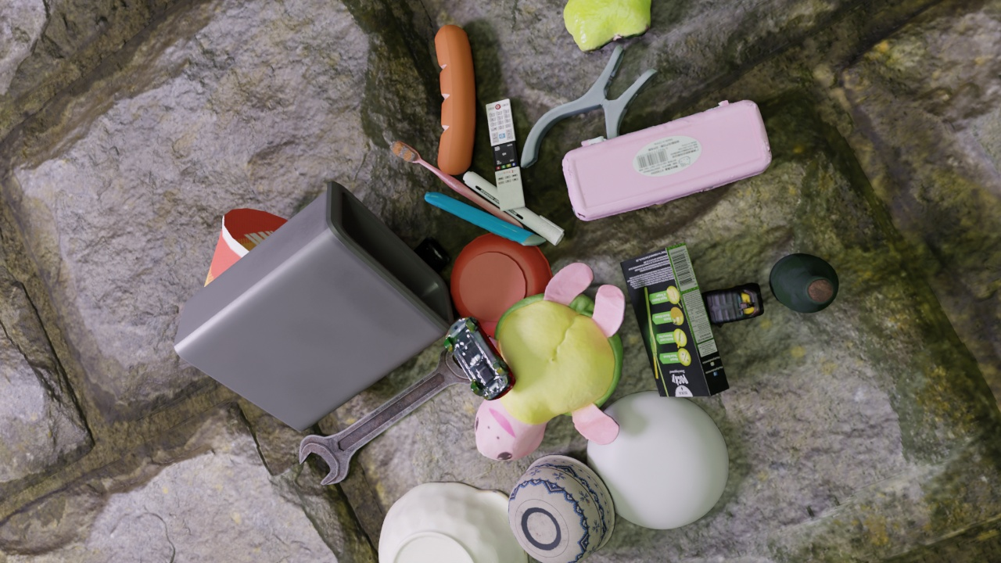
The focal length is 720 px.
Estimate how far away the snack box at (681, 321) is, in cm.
72.4
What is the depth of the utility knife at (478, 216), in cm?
80.0
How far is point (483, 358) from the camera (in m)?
0.709
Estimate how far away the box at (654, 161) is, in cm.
72.3
